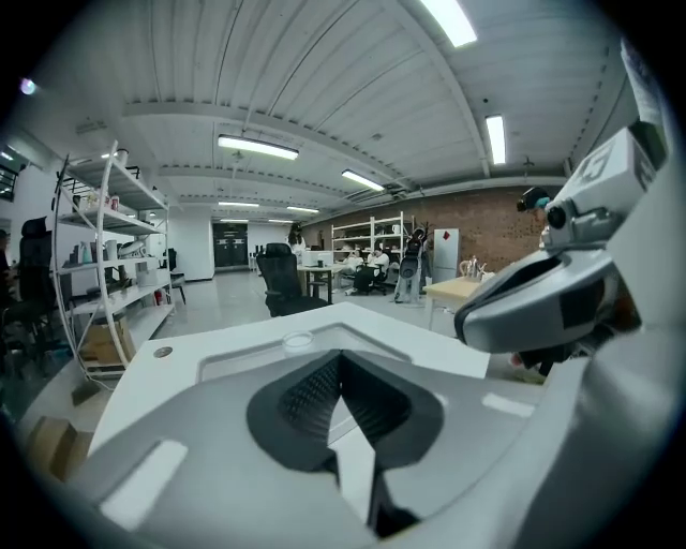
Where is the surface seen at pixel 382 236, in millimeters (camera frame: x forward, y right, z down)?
(3181, 805, -764)

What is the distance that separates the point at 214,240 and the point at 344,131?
463.2 cm

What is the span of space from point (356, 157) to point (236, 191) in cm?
284.7

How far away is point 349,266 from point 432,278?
144.9cm

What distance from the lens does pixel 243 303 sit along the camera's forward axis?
235.4cm

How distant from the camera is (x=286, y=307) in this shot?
119.9 centimetres

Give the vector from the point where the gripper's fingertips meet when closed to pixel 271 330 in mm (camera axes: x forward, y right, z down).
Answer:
(237, -172, 79)

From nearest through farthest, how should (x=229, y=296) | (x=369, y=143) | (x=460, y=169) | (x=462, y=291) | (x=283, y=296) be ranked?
(x=462, y=291), (x=283, y=296), (x=369, y=143), (x=460, y=169), (x=229, y=296)

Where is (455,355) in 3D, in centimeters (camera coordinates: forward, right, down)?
(24.0, 20.4, 14.8)

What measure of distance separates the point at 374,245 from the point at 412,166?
5.537 feet

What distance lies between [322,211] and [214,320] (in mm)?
3732

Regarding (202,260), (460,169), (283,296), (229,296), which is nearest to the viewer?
(283,296)

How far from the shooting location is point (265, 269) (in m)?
1.234

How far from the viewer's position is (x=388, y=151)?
6.125ft

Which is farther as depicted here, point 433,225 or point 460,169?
point 433,225

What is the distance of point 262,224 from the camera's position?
4366 mm

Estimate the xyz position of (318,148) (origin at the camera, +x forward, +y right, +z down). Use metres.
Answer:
(1.626, -0.279, -1.491)

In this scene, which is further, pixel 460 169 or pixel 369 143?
pixel 460 169

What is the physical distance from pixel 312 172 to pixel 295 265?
2004 millimetres

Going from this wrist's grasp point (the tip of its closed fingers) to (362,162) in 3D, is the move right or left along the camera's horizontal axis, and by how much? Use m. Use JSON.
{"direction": "right", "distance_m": 0.272}

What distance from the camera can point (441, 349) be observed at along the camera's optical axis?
0.265 meters

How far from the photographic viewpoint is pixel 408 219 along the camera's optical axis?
3102 mm

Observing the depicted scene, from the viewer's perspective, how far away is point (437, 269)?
2386mm

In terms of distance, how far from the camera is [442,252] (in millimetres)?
2308

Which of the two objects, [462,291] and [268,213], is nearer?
[462,291]

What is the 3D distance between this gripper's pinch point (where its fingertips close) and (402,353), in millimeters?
167

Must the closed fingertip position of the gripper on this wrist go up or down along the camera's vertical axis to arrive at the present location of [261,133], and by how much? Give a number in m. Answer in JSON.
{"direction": "up", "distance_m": 1.641}
